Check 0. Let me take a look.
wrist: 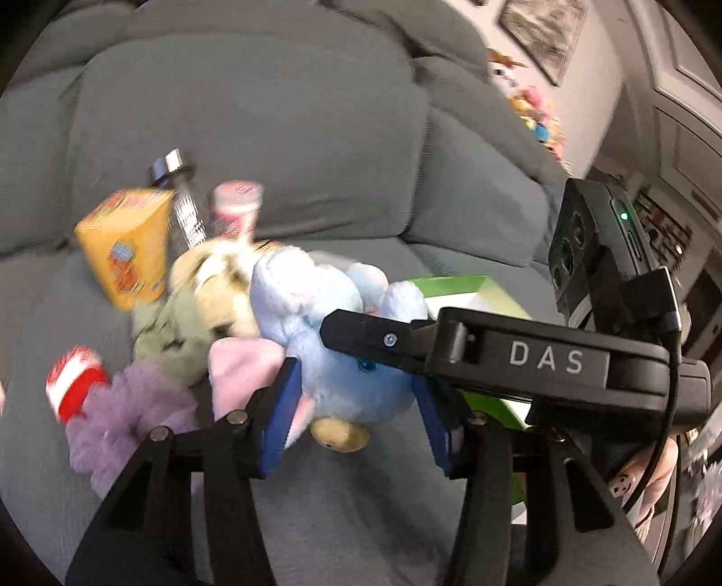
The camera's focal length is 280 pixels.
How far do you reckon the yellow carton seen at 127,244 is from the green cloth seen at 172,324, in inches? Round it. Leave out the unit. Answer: 4
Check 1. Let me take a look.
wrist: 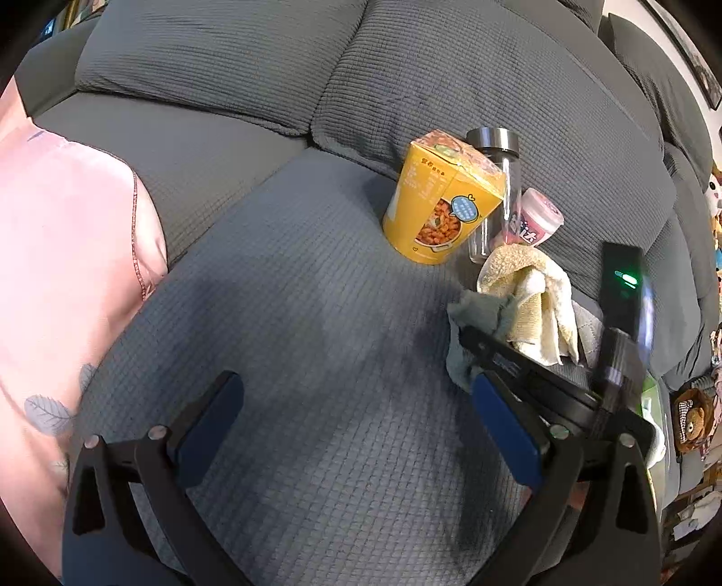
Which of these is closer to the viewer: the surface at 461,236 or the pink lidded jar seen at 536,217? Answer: surface at 461,236
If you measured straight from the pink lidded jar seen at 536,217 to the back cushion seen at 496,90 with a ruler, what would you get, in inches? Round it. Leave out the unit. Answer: 7
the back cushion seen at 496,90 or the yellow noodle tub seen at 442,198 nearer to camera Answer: yellow noodle tub
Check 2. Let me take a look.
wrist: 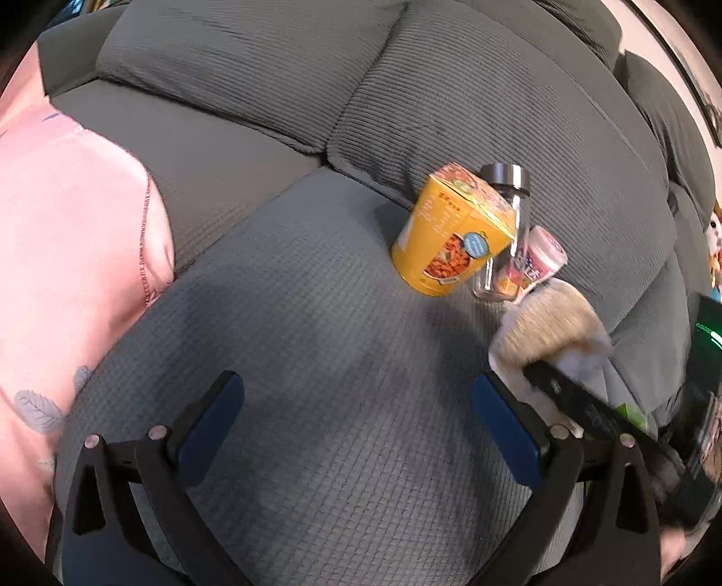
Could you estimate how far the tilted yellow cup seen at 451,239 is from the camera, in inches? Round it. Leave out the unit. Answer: 9
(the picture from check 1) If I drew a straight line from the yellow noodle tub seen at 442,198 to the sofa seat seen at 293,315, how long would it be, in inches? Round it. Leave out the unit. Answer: 6
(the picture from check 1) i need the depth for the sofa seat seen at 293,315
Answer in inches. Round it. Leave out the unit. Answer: 8
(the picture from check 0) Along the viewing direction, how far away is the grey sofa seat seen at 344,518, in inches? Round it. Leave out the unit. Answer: 6
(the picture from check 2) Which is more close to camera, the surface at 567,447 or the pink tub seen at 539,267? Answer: surface at 567,447
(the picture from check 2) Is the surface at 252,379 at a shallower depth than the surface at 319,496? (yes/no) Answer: No.
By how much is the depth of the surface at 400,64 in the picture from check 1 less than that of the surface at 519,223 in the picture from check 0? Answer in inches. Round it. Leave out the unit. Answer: 19
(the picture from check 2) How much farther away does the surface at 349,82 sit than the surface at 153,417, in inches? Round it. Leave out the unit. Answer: 7
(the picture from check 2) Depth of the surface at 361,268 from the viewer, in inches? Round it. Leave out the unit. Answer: 10
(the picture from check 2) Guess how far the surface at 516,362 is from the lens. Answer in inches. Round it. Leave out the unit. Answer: 6
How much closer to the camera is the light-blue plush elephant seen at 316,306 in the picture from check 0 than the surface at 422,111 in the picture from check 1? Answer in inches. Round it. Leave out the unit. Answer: 7
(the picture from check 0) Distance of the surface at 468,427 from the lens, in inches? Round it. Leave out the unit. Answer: 3
